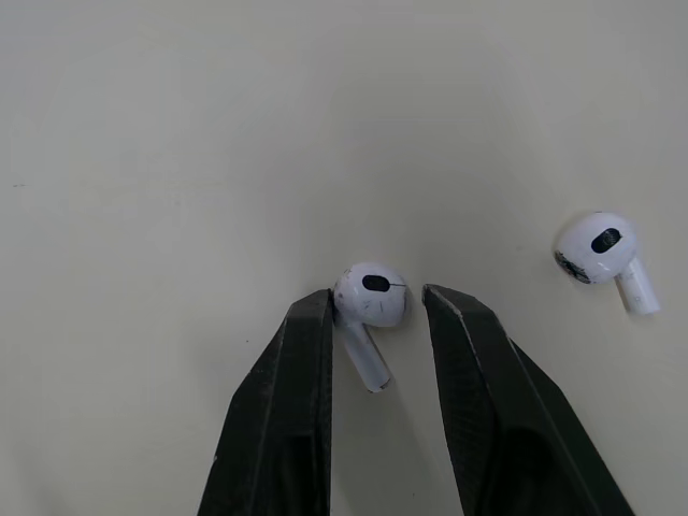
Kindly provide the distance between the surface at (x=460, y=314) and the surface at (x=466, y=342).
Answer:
About 0.008 metres.
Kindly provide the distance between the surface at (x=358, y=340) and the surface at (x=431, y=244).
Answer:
About 0.028 metres.
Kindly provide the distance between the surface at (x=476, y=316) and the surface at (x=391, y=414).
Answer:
About 0.034 metres.
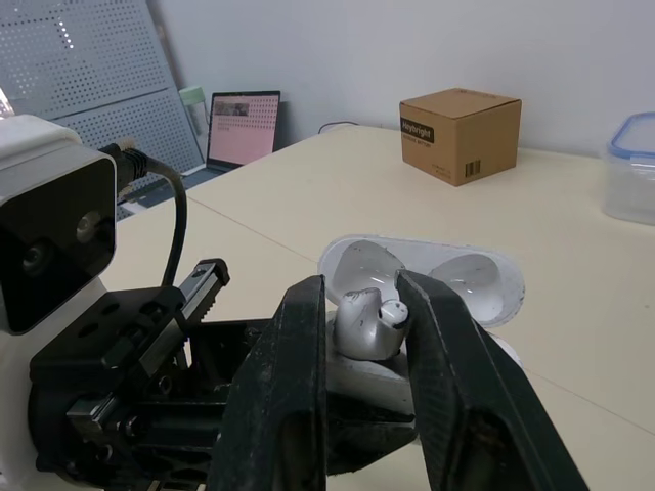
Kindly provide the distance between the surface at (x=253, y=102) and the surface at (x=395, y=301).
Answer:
About 1.013 metres.
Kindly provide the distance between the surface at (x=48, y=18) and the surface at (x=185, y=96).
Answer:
About 0.363 metres.
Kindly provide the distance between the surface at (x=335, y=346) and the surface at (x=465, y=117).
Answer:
About 0.479 metres.
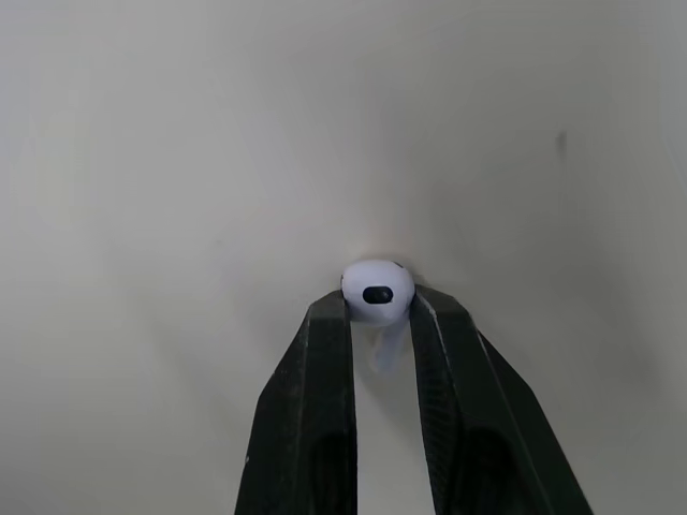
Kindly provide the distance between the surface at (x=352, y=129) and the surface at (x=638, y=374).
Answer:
About 0.085 metres.
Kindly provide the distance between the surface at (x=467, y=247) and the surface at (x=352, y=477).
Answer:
About 0.053 metres.
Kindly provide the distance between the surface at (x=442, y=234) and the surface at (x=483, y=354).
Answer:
About 0.032 metres.
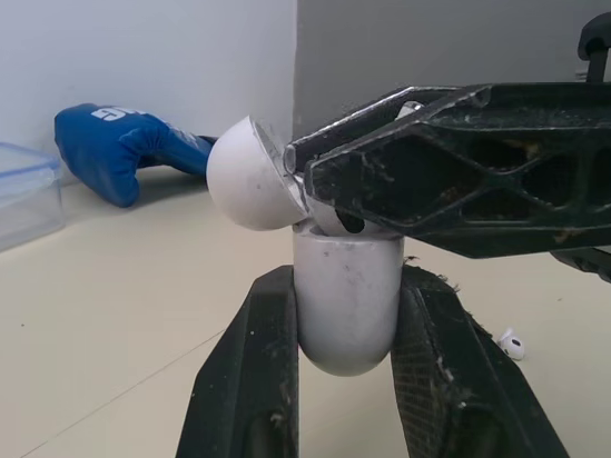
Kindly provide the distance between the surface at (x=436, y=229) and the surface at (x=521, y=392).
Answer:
About 0.026 metres.
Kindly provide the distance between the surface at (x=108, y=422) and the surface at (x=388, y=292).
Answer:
About 0.219 metres.
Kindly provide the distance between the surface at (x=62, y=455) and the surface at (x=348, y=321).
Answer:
About 0.213 metres.
